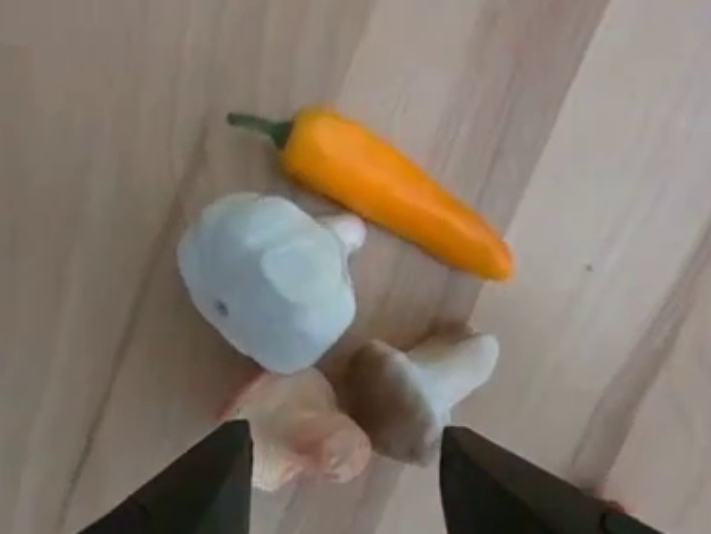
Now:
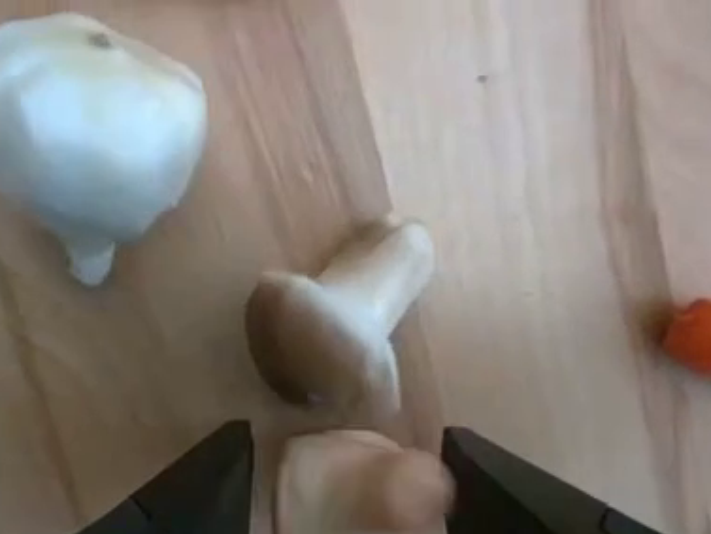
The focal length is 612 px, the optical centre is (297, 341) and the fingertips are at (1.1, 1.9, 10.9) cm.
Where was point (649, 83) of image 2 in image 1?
[682, 349]
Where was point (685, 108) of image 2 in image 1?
[692, 378]
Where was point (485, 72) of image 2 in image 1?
[593, 266]
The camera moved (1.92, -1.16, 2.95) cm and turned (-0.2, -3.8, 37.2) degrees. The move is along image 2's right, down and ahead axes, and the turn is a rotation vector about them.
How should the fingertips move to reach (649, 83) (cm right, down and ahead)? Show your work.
In image 1: (682, 349)
Lens distortion: small
Without the rotation = (682, 349) rotated by (0.2, 3.8, -37.2) degrees = (660, 90)
Parallax in x = 660 - 649 = 11 px
Pixels from centre = 660 - 297 = 363 px
Depth = (focal length * move right - pixels from centre * move ahead) / parallax = (612 * 1.92 - 363 * 2.95) / 11 = (1175.04 - 1070.85) / 11 = 104.19 / 11 = 9.5 cm
Right of the camera = (x - centre x) * depth / focal length = (649 - 297) * 9.5 / 612 = 5.5 cm
Down from the camera = (y - centre y) * depth / focal length = (83 - 341) * 9.5 / 612 = -4.0 cm
From the fingertips = (right, down, depth) - fingertips = (5.5, -4.0, 9.5) - (1.1, 1.9, 10.9) = (4.4, -5.9, -1.4) cm
Would the fingertips close on that exact spot? no
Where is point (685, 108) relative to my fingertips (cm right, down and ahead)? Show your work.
In image 1: (692, 378)
Lens distortion: small
Without the rotation = (692, 378) rotated by (0.2, 3.8, -37.2) degrees = (687, 107)
Parallax in x = 687 - 685 = 2 px, too small to triangulate
Depth by eye ~ 10.8 cm
Right of the camera = (x - centre x) * depth / focal length = (685 - 297) * 10.8 / 612 = 6.8 cm
Down from the camera = (y - centre y) * depth / focal length = (108 - 341) * 10.8 / 612 = -4.1 cm
From the fingertips = (right, down, depth) - fingertips = (6.8, -4.1, 10.8) - (1.1, 1.9, 10.9) = (5.7, -6.0, -0.1) cm
Would the fingertips close on that exact spot? no
